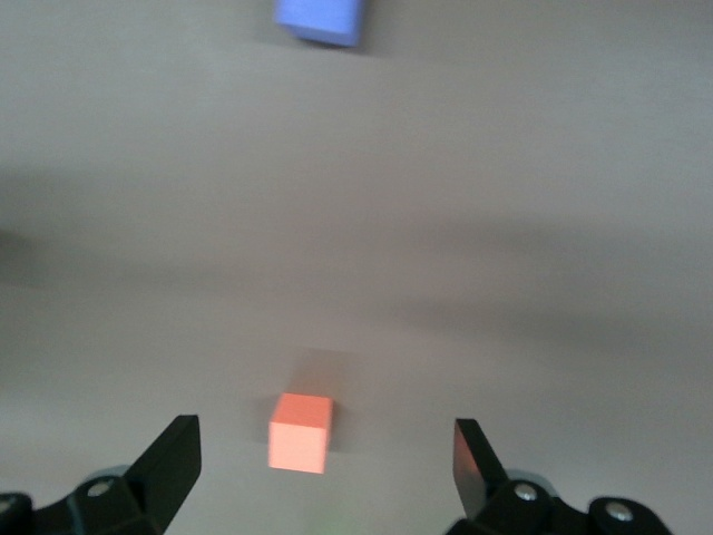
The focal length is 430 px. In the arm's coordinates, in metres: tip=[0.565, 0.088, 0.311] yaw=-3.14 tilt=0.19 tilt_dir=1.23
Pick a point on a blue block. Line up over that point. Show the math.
Blue block: at (325, 21)
Going straight down, the gripper lands at: (365, 238)
Error right in the picture ≈ -0.028 m
Error up in the picture ≈ 0.194 m
Picture right, in the arm's axes = (cos(yaw), sin(yaw)) = (cos(-3.14), sin(-3.14)) = (-1.000, -0.002)
Picture up, in the arm's axes = (-sin(yaw), cos(yaw)) = (0.002, -1.000)
Move = error right · picture right + error up · picture up = -0.028 · (-1.000, -0.002) + 0.194 · (0.002, -1.000) = (0.028, -0.194) m
New position = tip + move = (0.565, 0.088) + (0.028, -0.194) = (0.593, -0.106) m
Length of the move = √(0.028² + (-0.194)²) = 0.196 m
Lined up already (within 0.02 m)? 0.196 ≥ 0.02, so no
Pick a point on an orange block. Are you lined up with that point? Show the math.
Orange block: at (301, 424)
Going straight down, the gripper lands at: (365, 238)
Error right in the picture ≈ -0.070 m
Error up in the picture ≈ -0.204 m
Picture right, in the arm's axes = (cos(yaw), sin(yaw)) = (cos(-3.14), sin(-3.14)) = (-1.000, -0.002)
Picture up, in the arm's axes = (-sin(yaw), cos(yaw)) = (0.002, -1.000)
Move = error right · picture right + error up · picture up = -0.070 · (-1.000, -0.002) + (-0.204) · (0.002, -1.000) = (0.070, 0.204) m
New position = tip + move = (0.565, 0.088) + (0.070, 0.204) = (0.635, 0.292) m
Length of the move = √(0.070² + 0.204²) = 0.216 m
Lined up (within 0.02 m)? 0.216 ≥ 0.02, so no
